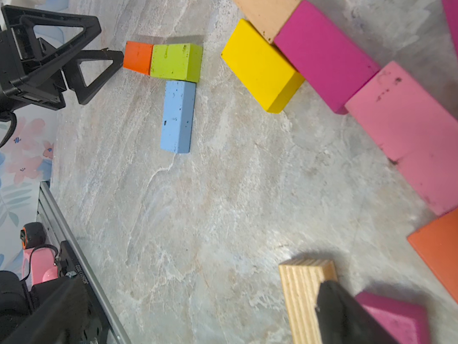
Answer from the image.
What's the left-right, up-down, front-back correction to get the jaws on the pink block @ (425,137) (meters)?
Approximately 0.094 m to the right, 0.031 m up and 0.048 m forward.
